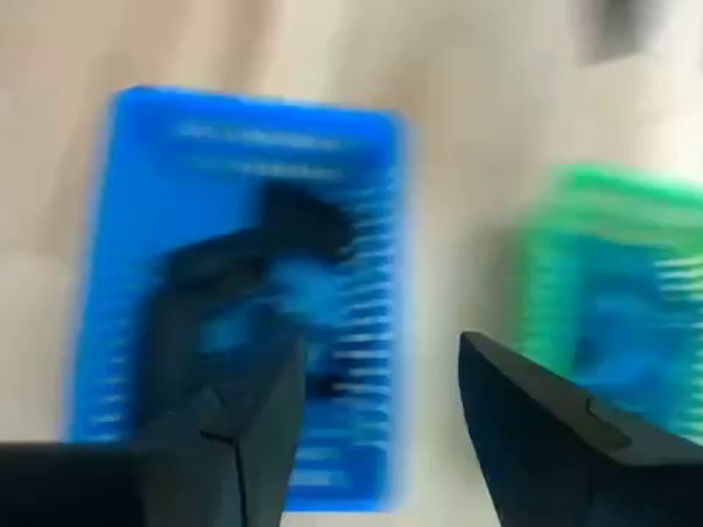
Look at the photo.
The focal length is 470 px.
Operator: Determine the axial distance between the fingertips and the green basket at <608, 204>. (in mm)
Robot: Approx. 122 mm.
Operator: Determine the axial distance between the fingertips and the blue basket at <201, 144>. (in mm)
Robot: Approx. 118 mm.
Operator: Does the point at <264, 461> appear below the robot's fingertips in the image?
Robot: Yes.
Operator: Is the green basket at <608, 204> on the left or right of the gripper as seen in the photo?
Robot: Right.
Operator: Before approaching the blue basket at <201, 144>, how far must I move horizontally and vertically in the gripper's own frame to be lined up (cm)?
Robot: It's 7.2 cm to the left and 3.1 cm up.
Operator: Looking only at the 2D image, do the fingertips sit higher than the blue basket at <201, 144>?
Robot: No.
